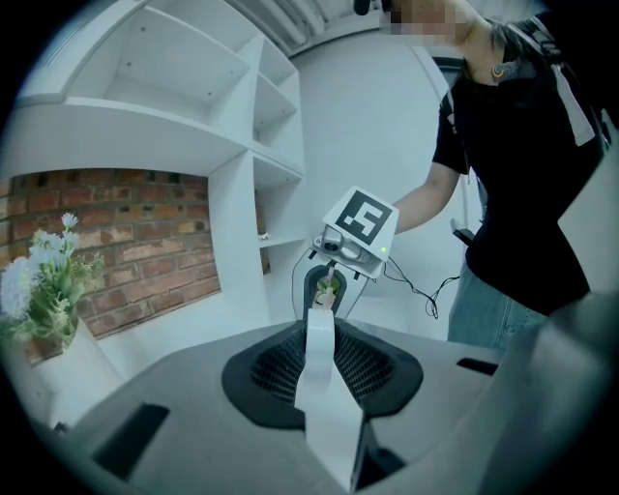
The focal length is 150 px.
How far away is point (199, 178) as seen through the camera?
44.1 cm

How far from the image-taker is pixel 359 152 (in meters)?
0.667

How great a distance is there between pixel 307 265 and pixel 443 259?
75.5cm

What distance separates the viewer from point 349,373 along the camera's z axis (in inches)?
3.25

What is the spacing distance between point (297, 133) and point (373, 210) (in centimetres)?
59.8

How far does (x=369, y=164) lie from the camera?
65.9 centimetres

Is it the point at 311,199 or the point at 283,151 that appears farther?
the point at 311,199

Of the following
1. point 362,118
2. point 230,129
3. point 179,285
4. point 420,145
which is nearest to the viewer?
point 230,129

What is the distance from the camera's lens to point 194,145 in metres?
0.233

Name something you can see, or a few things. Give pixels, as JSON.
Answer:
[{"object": "case", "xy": [324, 388]}]

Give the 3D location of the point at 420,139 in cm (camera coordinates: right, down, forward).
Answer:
(53.4, -54.4, 52.8)

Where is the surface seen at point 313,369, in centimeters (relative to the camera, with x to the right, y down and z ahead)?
(0.1, 9.6, 9.6)

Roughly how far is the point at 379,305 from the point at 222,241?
583 millimetres

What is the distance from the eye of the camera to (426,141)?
518 millimetres

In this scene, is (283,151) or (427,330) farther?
(427,330)

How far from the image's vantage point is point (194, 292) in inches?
17.25

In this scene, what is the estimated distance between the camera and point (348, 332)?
87 mm

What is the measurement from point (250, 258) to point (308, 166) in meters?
0.680
